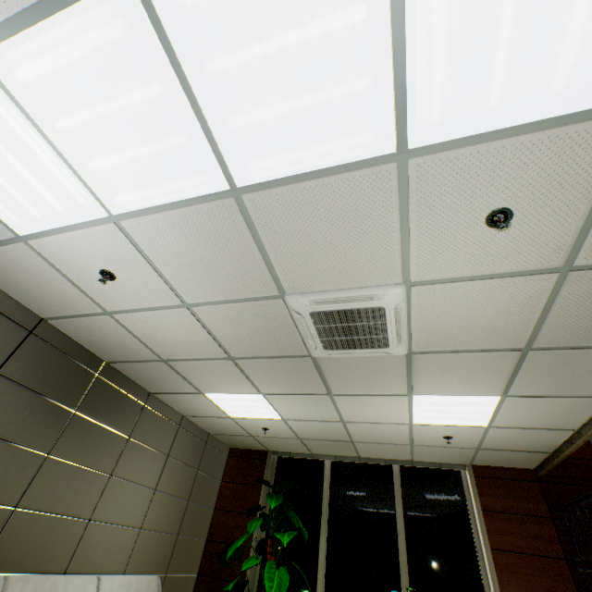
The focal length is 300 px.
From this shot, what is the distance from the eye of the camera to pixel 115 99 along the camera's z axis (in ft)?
5.10

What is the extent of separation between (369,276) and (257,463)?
234 inches

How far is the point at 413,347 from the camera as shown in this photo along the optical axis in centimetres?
288

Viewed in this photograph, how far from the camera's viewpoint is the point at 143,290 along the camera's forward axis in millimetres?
2783

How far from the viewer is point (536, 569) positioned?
14.5ft

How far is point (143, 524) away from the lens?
4.52 m

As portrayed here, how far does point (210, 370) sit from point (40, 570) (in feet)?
8.80

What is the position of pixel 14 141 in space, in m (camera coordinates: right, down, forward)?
(-1.72, -0.95, 1.81)

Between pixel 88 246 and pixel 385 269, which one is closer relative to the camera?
pixel 385 269

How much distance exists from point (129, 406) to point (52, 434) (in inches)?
41.9

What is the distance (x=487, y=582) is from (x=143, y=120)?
7.21m

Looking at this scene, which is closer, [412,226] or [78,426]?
[412,226]

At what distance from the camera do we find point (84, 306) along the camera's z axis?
3131mm

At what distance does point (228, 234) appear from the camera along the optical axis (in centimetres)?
214

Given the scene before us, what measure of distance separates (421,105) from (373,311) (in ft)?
4.88

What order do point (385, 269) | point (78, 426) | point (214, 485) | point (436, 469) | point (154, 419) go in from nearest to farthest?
point (385, 269), point (78, 426), point (154, 419), point (436, 469), point (214, 485)

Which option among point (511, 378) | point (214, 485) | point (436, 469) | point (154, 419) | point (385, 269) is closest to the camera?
point (385, 269)

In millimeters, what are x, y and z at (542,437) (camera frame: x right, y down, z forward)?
(3403, 1947, 4086)

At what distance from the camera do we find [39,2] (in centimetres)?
131

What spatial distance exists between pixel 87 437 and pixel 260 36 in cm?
465

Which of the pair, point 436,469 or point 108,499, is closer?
point 108,499

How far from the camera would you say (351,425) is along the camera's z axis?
4.77 metres

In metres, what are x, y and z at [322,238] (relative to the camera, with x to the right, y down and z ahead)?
(0.18, -0.40, 2.05)
